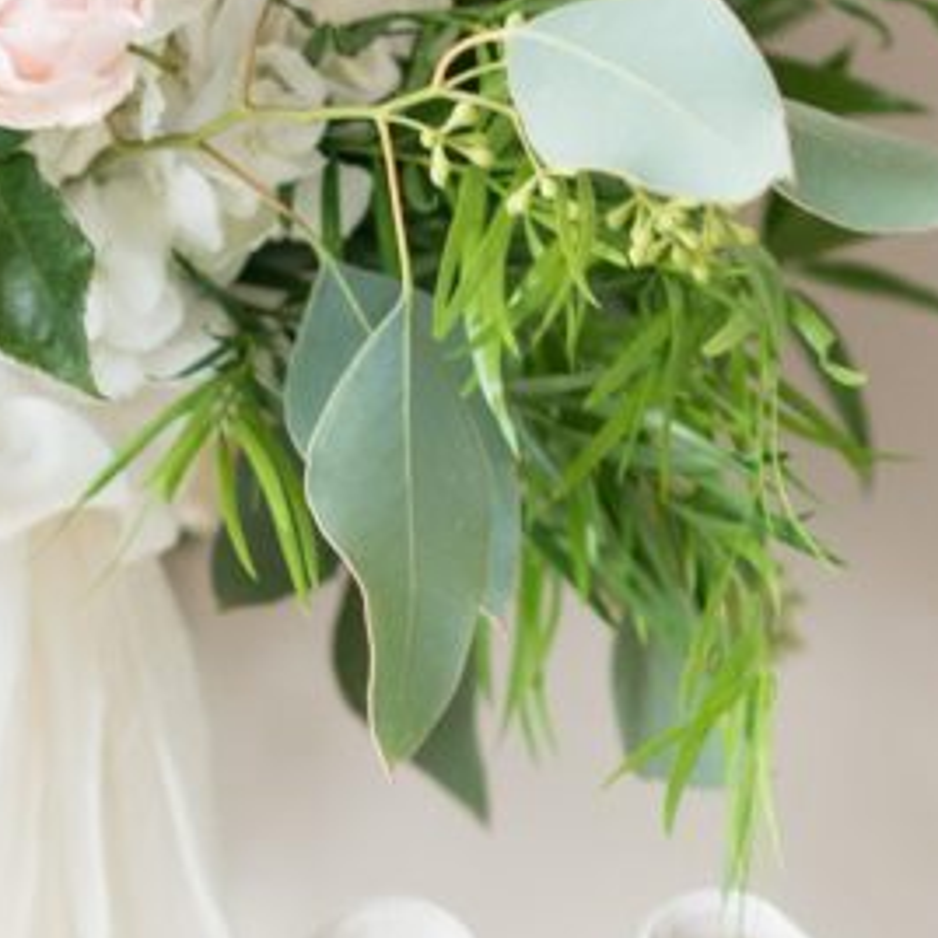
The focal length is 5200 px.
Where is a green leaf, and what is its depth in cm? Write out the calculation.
Position in the image: (407, 519)
Opposite edges: (397, 299), (421, 743)
Span in pixels = √((421 - 397)² + (743 - 299)²) = 445 px
Physical span ≈ 8.6 cm
Depth = focal length × physical span / span in pixels = 5200 × 8.6 / 445 = 100.5 cm
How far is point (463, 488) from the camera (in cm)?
100.0
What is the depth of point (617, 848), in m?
1.346
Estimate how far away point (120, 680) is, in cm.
111.8
